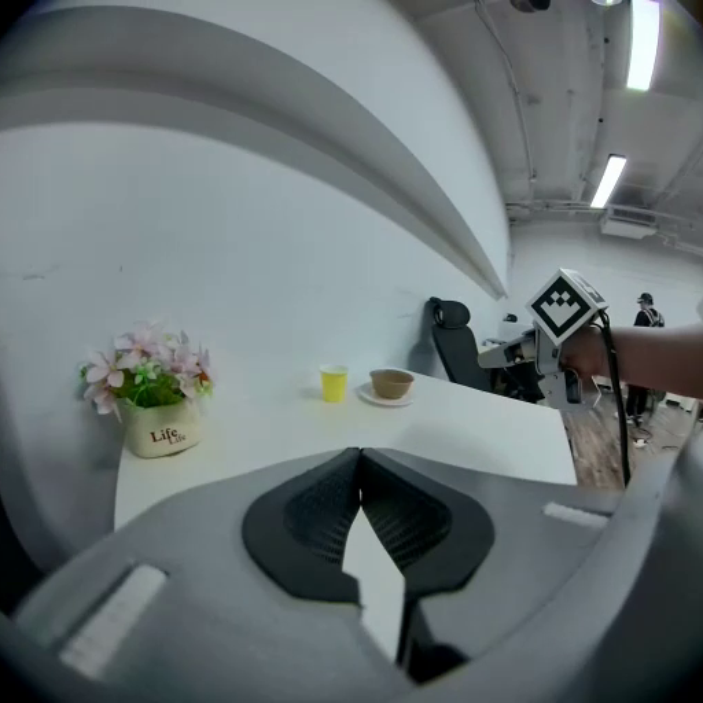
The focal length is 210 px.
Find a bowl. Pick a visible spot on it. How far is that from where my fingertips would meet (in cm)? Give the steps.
Where the fingertips would meet: pixel (372, 443), depth ~ 11.0 cm
Bowl: pixel (390, 385), depth ~ 48.5 cm
Forward = object depth - fingertip depth = 48.5 - 11.0 = 37.5 cm
Right of the fingertips ~ 6.9 cm
Down from the fingertips ~ 3.5 cm
Straight-line distance = sqrt(forward**2 + right**2 + down**2) = sqrt(37.5**2 + 6.9**2 + 3.5**2) = 38.3 cm
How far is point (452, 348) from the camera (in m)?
0.926
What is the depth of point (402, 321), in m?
0.879
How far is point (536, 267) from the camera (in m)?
3.142
